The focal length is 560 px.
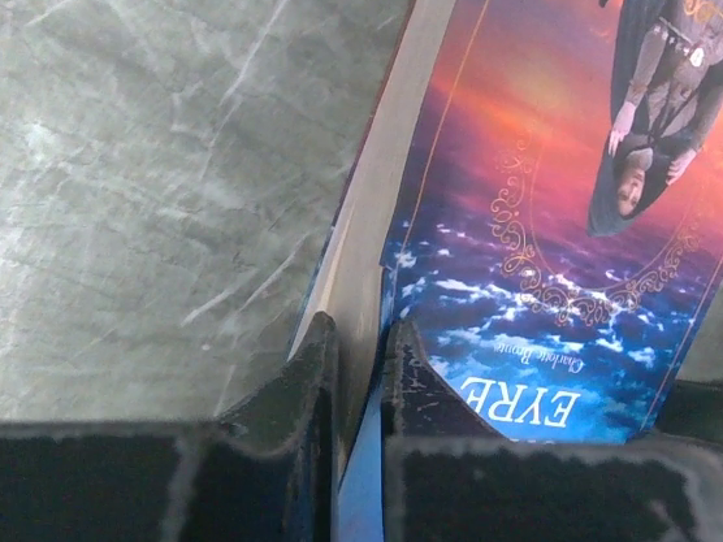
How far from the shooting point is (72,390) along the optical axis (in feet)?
0.475

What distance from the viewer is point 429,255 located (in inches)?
5.47

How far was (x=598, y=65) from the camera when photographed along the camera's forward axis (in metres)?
0.140

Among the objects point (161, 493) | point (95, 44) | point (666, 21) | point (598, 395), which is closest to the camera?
point (161, 493)

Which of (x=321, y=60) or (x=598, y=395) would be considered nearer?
(x=321, y=60)

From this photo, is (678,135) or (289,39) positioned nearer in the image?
(289,39)

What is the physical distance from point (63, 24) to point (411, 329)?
0.098 m

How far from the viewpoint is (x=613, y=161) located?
0.152 metres

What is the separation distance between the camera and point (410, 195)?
132 mm

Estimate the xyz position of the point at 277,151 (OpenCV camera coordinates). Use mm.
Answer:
(-21, -30, 143)

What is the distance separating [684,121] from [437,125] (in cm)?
8.2

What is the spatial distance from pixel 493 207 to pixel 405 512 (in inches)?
4.65

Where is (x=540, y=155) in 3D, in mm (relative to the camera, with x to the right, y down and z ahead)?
(46, -30, 142)

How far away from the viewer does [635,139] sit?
0.152m

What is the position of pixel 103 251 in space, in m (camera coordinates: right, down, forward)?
(-0.061, -0.005, 0.136)

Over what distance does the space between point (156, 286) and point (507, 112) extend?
0.097 metres

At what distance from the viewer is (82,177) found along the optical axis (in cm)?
12.9

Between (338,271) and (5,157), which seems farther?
(338,271)

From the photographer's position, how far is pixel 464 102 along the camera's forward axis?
13.0 centimetres

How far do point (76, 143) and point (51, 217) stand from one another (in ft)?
0.058

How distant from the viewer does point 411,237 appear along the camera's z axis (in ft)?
0.444

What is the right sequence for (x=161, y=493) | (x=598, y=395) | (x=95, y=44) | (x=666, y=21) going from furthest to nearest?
(x=598, y=395), (x=666, y=21), (x=95, y=44), (x=161, y=493)
